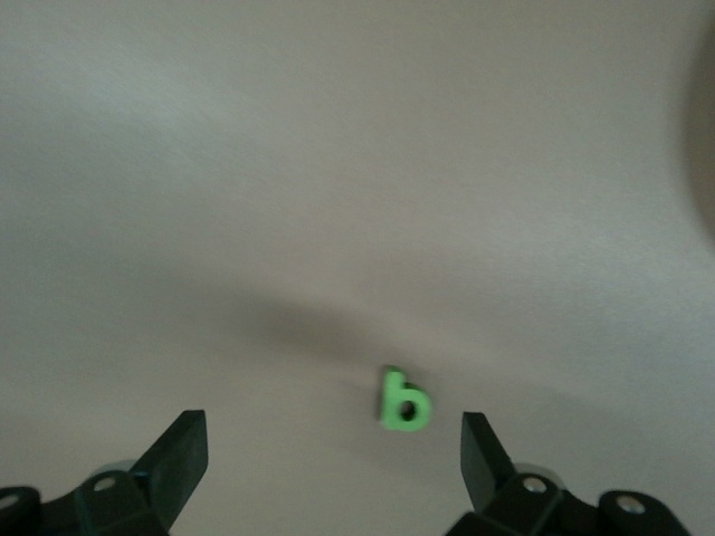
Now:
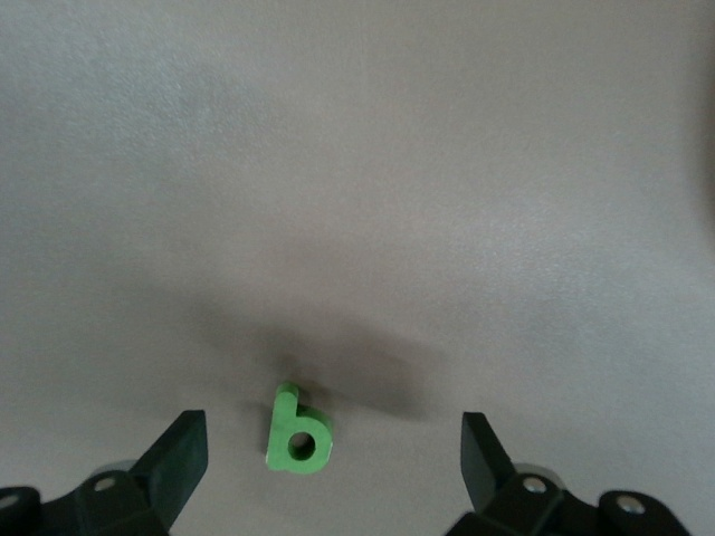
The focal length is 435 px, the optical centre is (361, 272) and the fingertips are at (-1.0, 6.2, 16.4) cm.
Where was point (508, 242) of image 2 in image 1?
[544, 250]
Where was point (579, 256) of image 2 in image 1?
[599, 255]
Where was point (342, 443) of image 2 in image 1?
[438, 407]
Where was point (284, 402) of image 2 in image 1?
[392, 379]
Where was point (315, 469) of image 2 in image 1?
[419, 427]
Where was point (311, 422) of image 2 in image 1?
[412, 393]
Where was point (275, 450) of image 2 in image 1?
[388, 414]
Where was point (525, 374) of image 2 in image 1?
[568, 347]
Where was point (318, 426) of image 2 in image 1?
[418, 395]
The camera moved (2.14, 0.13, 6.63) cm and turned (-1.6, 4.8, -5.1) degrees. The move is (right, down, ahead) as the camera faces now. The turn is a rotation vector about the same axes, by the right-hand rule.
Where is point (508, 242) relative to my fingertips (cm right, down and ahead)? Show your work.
In image 1: (544, 250)
Lens distortion: small
Corrected for the turn = (544, 250) rotated by (1.6, -4.8, 5.1) degrees = (504, 253)
Shift in y = 253 − 242 = 11 px
Pixels from centre = 253 − 272 = -19 px
Depth = (focal length × move down − pixels from centre × move ahead) ÷ shift = (435 × 0.13 − (-19) × 6.63) ÷ 11 = (56.55 − (-125.97)) ÷ 11 = 182.52 ÷ 11 = 16.6 cm
Right of the camera = (x − centre x) × depth ÷ focal length = (508 − 361) × 16.6 ÷ 435 = 5.6 cm
Down from the camera = (y − centre y) × depth ÷ focal length = (242 − 272) × 16.6 ÷ 435 = -1.1 cm
Offset = (right, down, depth) − fingertips = (5.6, -1.1, 16.6) − (-1.0, 6.2, 16.4) = (6.6, -7.3, 0.2) cm
Is that point where the fingertips would close? no
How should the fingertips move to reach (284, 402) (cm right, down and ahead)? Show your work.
In image 1: (392, 379)
Lens distortion: small
Corrected for the turn = (392, 379) rotated by (1.6, -4.8, 5.1) degrees = (346, 367)
Shift in x = 346 − 284 = 62 px
Pixels from centre = 346 − 361 = -15 px
Depth = (focal length × move right − pixels from centre × move ahead) ÷ shift = (435 × 2.14 − (-15) × 6.63) ÷ 62 = (930.9 − (-99.45)) ÷ 62 = 1030.35 ÷ 62 = 16.6 cm
Right of the camera = (x − centre x) × depth ÷ focal length = (284 − 361) × 16.6 ÷ 435 = -2.9 cm
Down from the camera = (y − centre y) × depth ÷ focal length = (402 − 272) × 16.6 ÷ 435 = 5.0 cm
Offset = (right, down, depth) − fingertips = (-2.9, 5.0, 16.6) − (-1.0, 6.2, 16.4) = (-1.9, -1.2, 0.2) cm
Is that point where the fingertips would close? maybe
